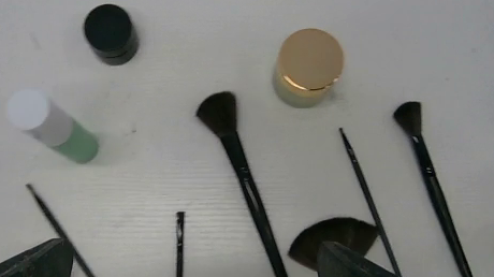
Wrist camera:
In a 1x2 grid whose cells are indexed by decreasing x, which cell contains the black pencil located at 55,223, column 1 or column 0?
Column 1.
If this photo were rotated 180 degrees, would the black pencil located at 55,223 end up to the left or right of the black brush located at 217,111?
Right.
